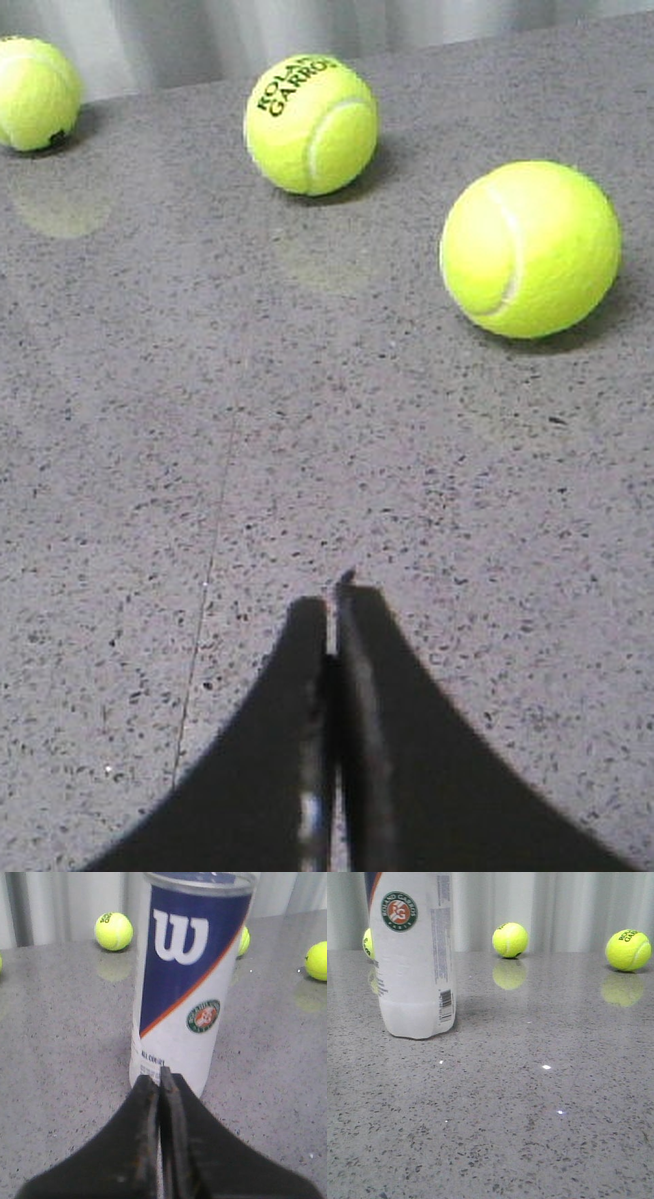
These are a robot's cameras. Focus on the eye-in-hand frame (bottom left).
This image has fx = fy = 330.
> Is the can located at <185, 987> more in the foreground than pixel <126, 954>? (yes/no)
yes
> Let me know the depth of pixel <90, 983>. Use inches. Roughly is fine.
19 inches
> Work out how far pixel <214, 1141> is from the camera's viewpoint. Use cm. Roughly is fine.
8 centimeters
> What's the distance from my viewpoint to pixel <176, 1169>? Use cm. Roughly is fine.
8 centimeters
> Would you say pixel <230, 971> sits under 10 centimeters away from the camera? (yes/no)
no
